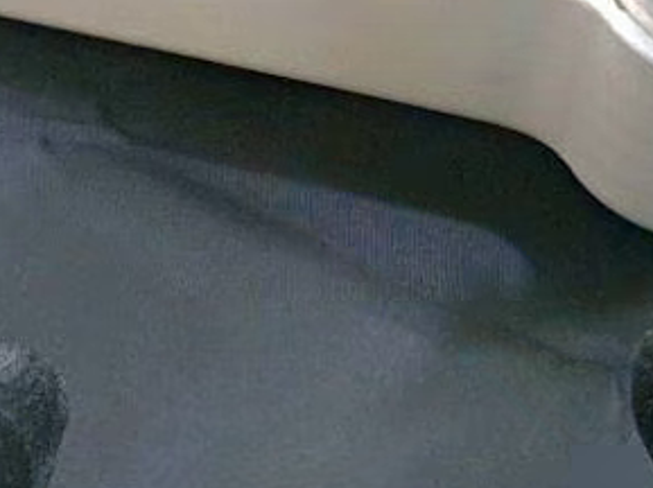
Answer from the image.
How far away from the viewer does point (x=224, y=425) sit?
138 mm.

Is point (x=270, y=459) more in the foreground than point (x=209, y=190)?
Yep.

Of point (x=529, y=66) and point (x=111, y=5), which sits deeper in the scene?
Point (x=111, y=5).

